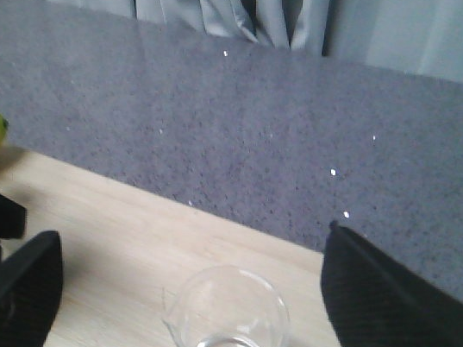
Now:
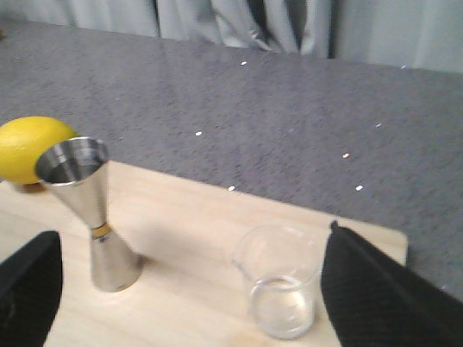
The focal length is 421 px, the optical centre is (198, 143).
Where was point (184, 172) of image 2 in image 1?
[135, 177]
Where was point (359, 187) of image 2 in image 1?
[346, 214]
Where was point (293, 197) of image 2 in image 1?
[265, 219]
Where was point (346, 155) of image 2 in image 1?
[333, 172]
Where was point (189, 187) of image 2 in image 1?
[135, 198]
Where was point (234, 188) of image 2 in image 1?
[192, 204]
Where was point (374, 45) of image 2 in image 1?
[375, 45]
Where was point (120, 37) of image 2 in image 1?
[90, 14]
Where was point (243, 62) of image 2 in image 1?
[225, 53]
